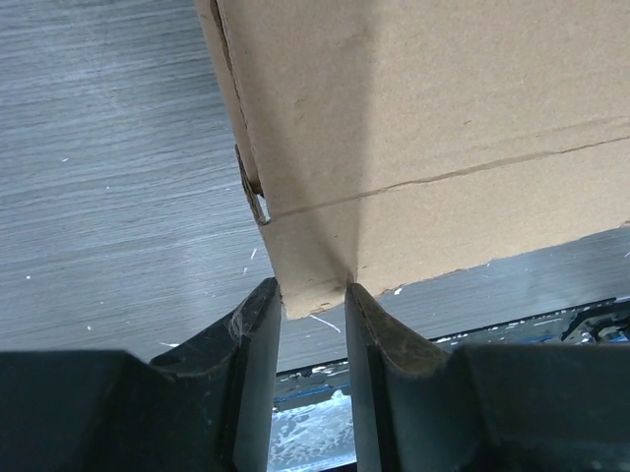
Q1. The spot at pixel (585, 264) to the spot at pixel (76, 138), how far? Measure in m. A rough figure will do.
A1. About 0.42 m.

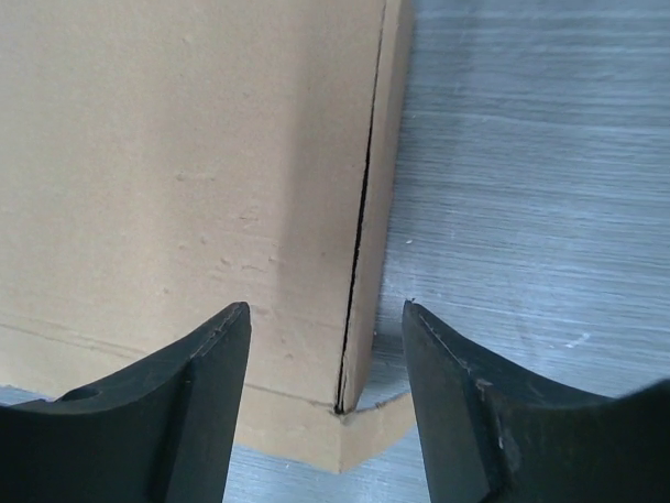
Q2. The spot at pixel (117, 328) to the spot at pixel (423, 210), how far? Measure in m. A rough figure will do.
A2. About 0.17 m.

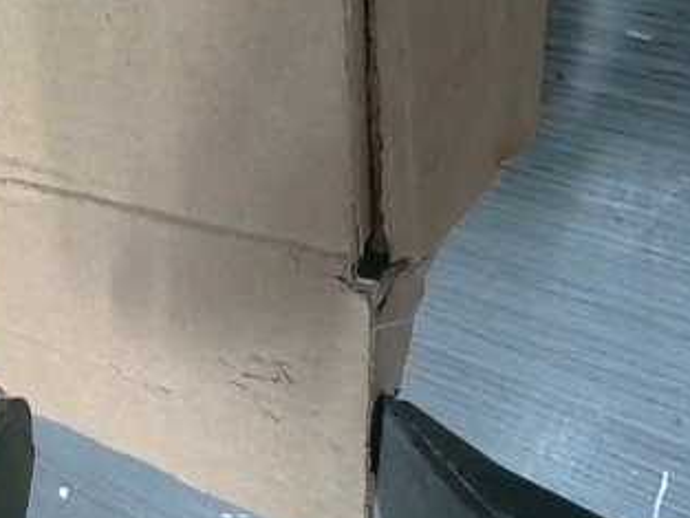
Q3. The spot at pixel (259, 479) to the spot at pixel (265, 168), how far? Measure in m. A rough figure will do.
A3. About 0.06 m.

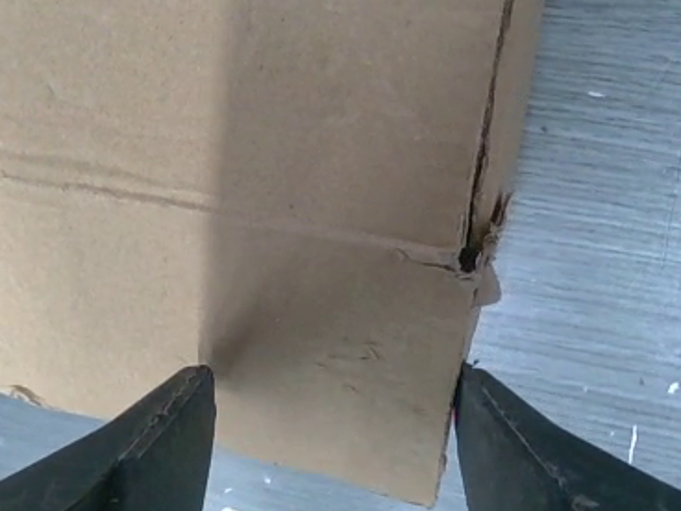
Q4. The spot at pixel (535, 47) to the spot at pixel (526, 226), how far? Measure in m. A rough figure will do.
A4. About 0.05 m.

